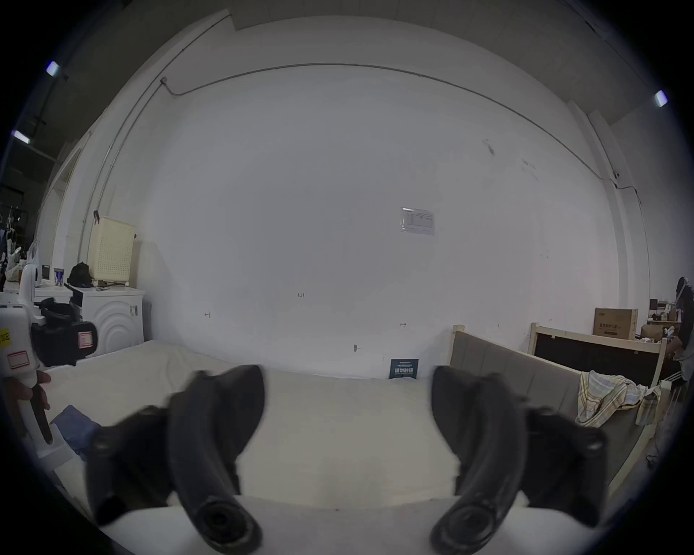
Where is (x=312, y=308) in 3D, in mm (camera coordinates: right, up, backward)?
(-199, -178, -1165)

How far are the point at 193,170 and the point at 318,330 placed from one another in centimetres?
158.0

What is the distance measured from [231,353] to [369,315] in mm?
911

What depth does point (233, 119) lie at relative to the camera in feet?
4.002

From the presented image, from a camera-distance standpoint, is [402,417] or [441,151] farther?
[441,151]

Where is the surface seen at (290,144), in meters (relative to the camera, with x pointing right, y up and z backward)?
(-0.397, 0.939, -1.214)

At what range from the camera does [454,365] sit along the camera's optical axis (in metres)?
1.003

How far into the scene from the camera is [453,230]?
1.213 m

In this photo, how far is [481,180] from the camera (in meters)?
1.242

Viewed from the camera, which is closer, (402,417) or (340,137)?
(402,417)

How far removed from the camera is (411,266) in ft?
3.913

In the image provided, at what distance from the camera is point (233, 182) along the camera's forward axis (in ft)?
3.926

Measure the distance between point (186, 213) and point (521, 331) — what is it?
2.705 meters

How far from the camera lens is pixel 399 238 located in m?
1.200

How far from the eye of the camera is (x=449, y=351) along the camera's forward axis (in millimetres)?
1116

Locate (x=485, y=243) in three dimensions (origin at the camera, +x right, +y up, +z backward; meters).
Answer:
(0.972, 0.239, -1.214)

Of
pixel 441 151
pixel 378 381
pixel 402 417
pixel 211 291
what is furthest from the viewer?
pixel 441 151

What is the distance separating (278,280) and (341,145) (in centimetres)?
99.7

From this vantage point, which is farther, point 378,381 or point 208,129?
point 208,129

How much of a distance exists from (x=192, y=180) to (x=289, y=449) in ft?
5.933

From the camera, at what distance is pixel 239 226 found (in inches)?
46.61

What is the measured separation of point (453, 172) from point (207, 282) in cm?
187.8

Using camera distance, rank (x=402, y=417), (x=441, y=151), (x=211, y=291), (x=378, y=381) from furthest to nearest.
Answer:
(x=441, y=151)
(x=211, y=291)
(x=378, y=381)
(x=402, y=417)
